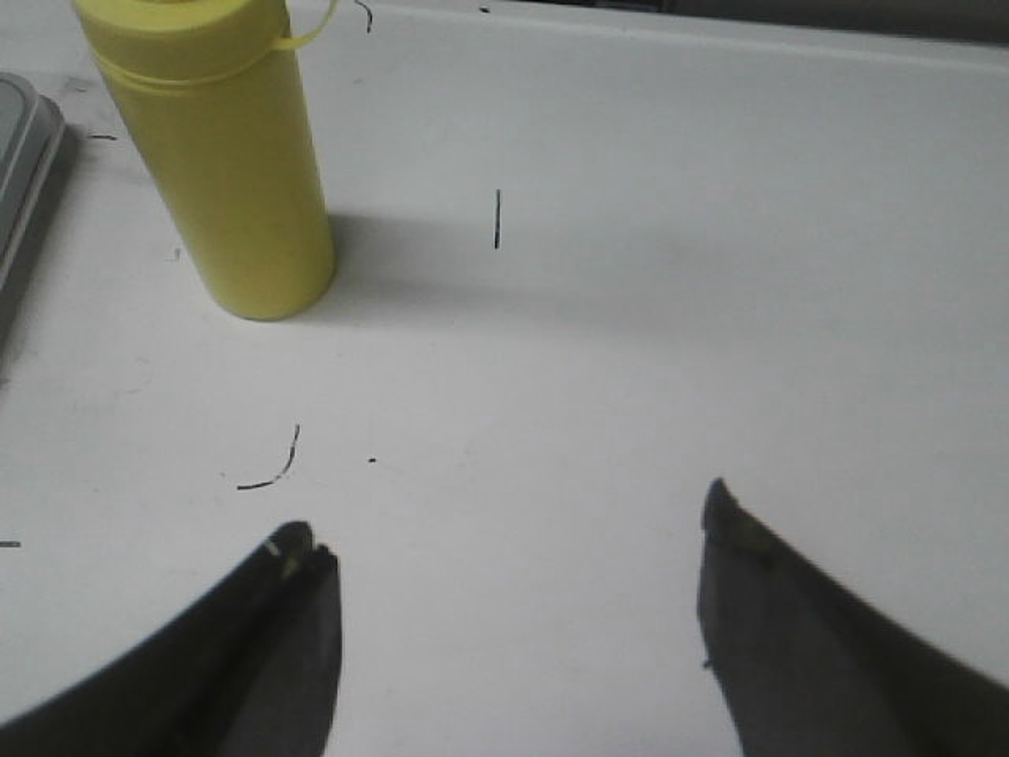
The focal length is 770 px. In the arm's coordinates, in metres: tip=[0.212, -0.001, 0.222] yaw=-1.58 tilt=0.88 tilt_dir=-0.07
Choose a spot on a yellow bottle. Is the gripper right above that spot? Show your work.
Yellow bottle: at (201, 74)
Where the gripper would land: (488, 715)
Error right in the picture ~ -0.089 m
Error up in the picture ~ 0.164 m
Picture right, in the arm's axes = (cos(yaw), sin(yaw)) = (cos(-1.58), sin(-1.58)) = (-0.009, -1.000)
Picture up, in the arm's axes = (-sin(yaw), cos(yaw)) = (1.000, -0.009)
Move = error right * picture right + error up * picture up = -0.089 * (-0.009, -1.000) + 0.164 * (1.000, -0.009) = (0.165, 0.088) m
Goal = tip + move = (0.212, -0.001) + (0.165, 0.088) = (0.377, 0.087) m
Distance to move = sqrt(0.165**2 + 0.088**2) = 0.187 m
Lined up (within 0.02 m)? 0.187 >= 0.02, so no
